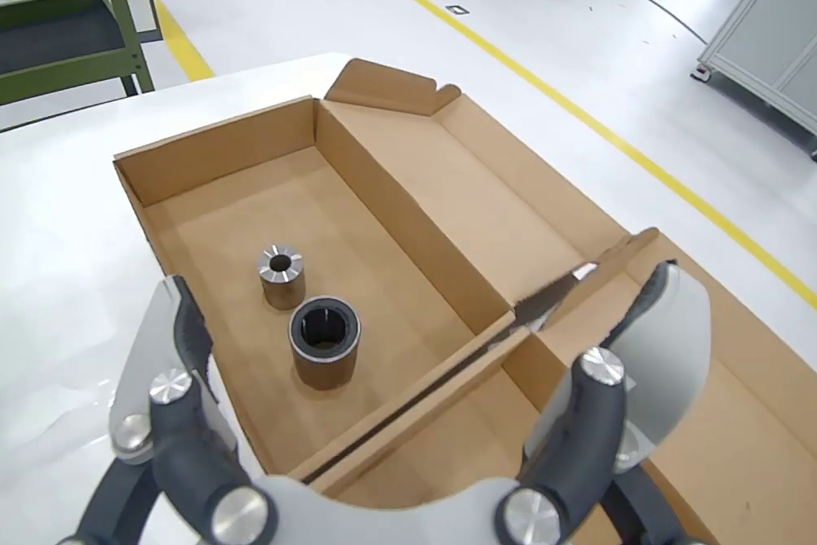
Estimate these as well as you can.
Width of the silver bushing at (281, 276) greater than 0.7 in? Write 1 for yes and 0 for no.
1
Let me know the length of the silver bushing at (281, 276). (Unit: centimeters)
about 5.8 cm
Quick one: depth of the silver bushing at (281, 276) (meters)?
about 0.320 m
